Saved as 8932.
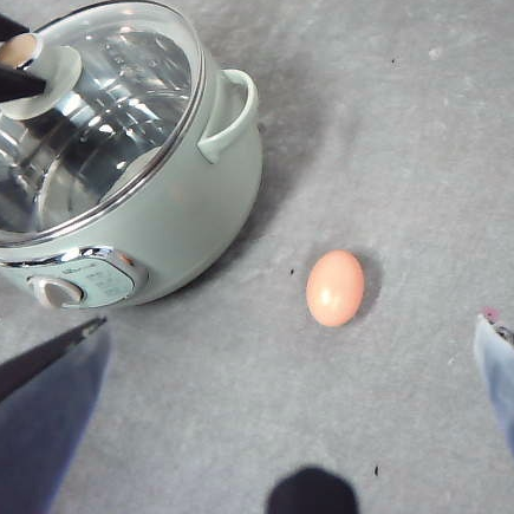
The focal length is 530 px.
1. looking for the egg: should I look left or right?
right
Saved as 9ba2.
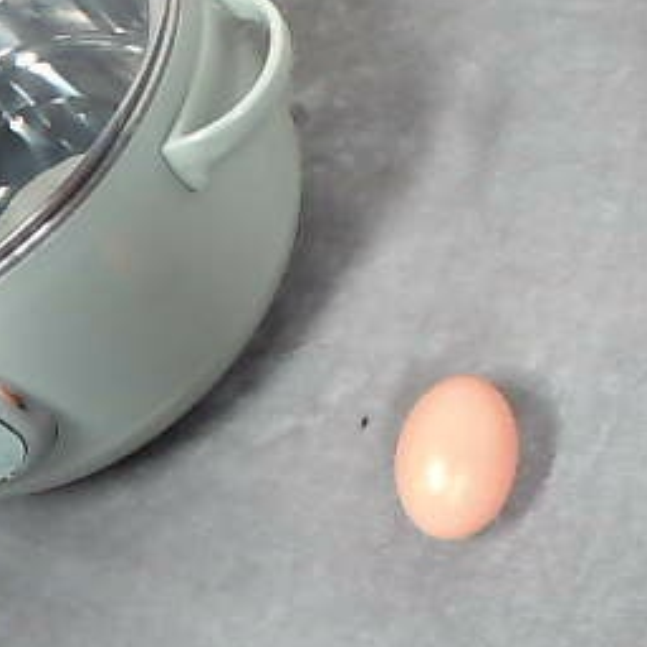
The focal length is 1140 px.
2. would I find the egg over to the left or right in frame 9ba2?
right
